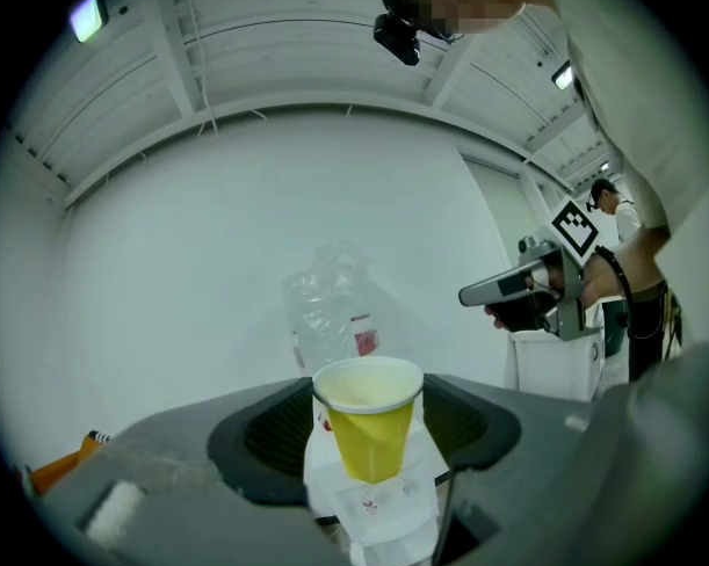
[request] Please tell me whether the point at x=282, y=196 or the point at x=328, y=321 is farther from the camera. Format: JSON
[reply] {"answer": "point at x=282, y=196"}
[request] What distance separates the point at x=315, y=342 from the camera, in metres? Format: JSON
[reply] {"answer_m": 0.382}
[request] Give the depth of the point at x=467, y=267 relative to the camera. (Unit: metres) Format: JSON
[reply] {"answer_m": 0.914}
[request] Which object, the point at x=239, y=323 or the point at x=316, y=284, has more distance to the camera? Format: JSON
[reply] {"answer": "point at x=239, y=323"}
